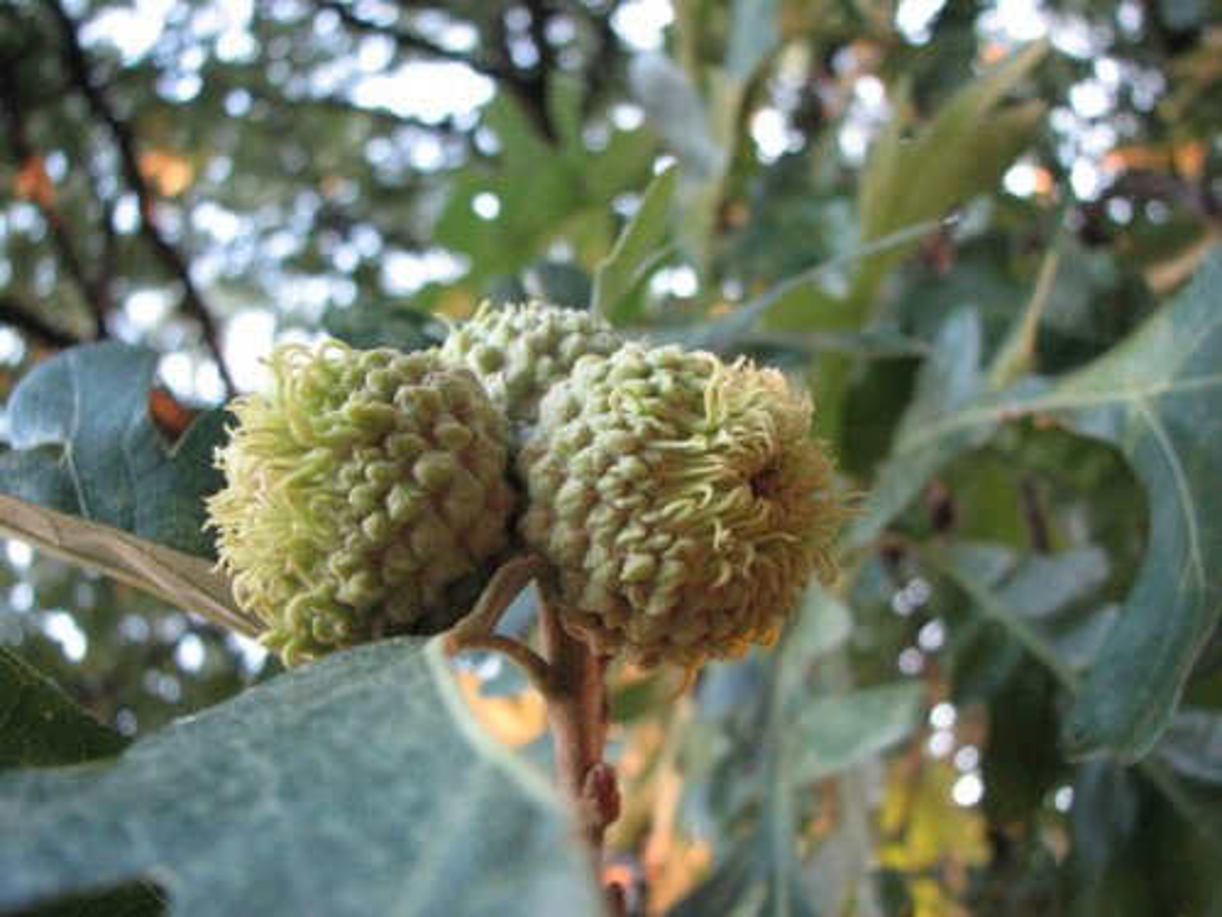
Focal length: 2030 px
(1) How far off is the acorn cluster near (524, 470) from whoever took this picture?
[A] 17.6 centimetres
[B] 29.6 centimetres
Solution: A
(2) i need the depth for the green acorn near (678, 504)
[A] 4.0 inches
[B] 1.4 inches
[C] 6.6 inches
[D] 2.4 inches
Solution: C
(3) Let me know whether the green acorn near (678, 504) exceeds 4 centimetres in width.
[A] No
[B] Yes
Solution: A
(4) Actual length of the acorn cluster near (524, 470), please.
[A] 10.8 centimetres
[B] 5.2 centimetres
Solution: B
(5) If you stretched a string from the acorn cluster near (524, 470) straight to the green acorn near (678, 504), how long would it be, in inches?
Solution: 0.6 inches
